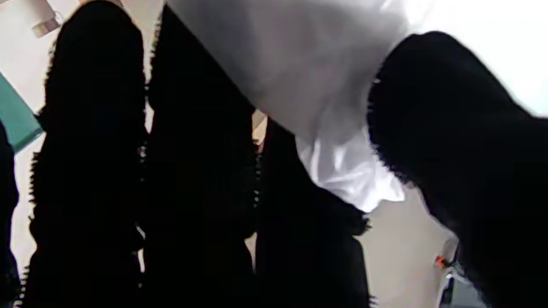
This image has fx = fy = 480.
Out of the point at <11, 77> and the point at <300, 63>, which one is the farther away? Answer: The point at <11, 77>
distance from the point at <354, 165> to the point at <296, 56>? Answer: 26 mm
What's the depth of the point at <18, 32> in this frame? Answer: 654 mm
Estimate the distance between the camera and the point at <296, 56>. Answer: 91 mm
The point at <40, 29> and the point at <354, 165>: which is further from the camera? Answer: The point at <40, 29>
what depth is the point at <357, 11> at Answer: 89 mm
